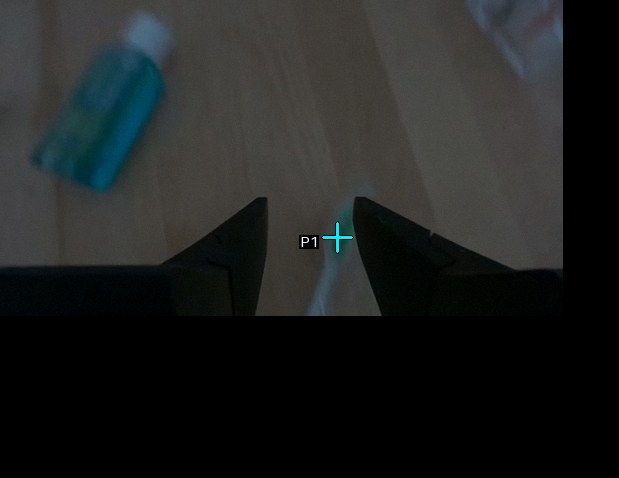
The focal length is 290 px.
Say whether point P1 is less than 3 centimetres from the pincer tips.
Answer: No.
